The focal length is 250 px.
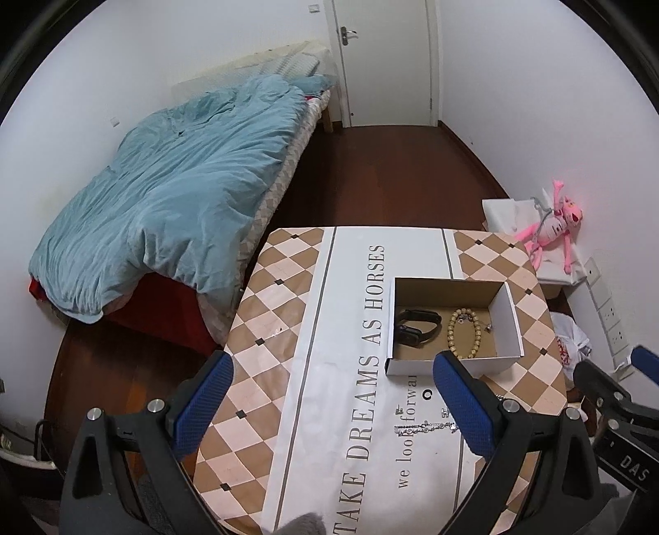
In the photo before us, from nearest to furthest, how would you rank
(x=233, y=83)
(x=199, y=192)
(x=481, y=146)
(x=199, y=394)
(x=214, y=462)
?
1. (x=199, y=394)
2. (x=214, y=462)
3. (x=199, y=192)
4. (x=481, y=146)
5. (x=233, y=83)

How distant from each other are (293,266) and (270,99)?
1.13 metres

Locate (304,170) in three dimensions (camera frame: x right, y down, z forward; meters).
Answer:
(-0.188, -0.759, 1.635)

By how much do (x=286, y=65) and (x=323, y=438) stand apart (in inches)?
93.03

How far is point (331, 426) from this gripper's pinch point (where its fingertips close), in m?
0.23

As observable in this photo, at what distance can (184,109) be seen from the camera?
1368 mm

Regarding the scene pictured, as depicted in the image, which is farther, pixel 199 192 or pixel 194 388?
pixel 199 192

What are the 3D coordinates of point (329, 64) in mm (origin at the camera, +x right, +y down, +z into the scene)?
(-16, -1773, 1516)

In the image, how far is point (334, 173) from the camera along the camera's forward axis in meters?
1.55

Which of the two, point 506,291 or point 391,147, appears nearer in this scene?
point 506,291

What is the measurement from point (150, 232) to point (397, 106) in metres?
2.36

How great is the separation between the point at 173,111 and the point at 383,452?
2341 millimetres

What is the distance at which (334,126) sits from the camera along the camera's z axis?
6.982 feet

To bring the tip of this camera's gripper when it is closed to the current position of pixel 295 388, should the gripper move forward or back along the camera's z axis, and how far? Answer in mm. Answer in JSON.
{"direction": "forward", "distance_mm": 201}

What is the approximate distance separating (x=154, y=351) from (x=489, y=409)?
46.74 inches

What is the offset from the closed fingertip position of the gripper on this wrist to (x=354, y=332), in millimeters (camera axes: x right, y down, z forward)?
(35, 45, 244)

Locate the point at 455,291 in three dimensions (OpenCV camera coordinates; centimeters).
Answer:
(18.3, 1.7, 34.1)

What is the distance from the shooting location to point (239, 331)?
1.312 feet

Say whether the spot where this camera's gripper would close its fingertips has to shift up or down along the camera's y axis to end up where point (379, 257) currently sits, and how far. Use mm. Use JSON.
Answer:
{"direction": "up", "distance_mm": 76}

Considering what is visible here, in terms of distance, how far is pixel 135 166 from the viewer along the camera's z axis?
0.99 m

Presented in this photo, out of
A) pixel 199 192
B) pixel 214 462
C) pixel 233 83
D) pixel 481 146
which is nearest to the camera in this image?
pixel 214 462

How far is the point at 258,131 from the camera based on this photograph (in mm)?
706

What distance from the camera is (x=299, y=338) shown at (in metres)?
0.38

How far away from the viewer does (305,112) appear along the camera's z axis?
1076mm

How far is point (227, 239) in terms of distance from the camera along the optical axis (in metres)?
0.45

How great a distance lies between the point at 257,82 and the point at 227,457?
1.96 metres
